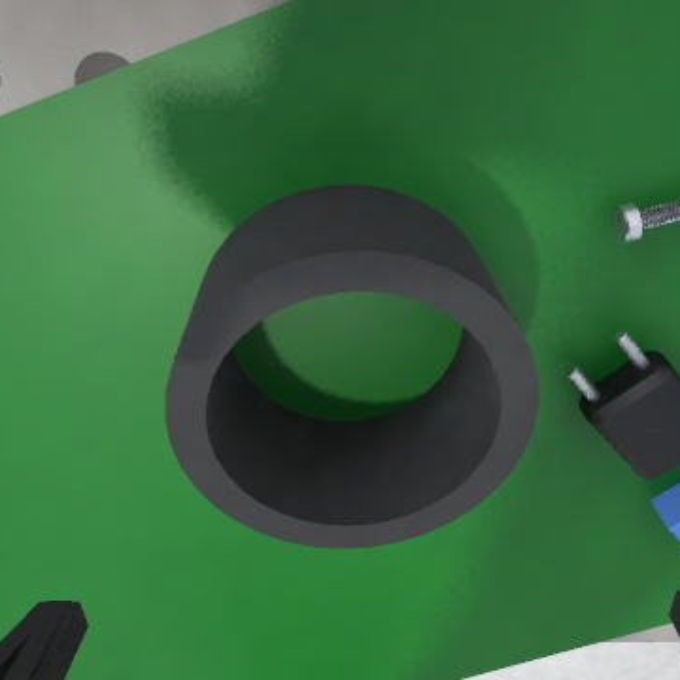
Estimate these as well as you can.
how far forward must the claw go to be level with the bolt
Measure in centimeters. Roughly is fine. Spell it out. eleven centimetres
For the TCP to reach pixel (295, 248), what translation is needed in the TCP frame? Measure in centimeters. Roughly is fine. Spell it out. two centimetres to the left, four centimetres up and seven centimetres forward
what's the in-plane offset to the bolt from the tool tip's line
Measure in centimeters. Roughly is fine. Spell it out. nine centimetres to the right and three centimetres up
Is the roll of tape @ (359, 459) less than 20 centimetres away from the gripper tips or not? yes
Relative to the TCP, is the plug off to the right? yes
Say whether the arm needs to shift left or right to align with pixel (560, 265). right
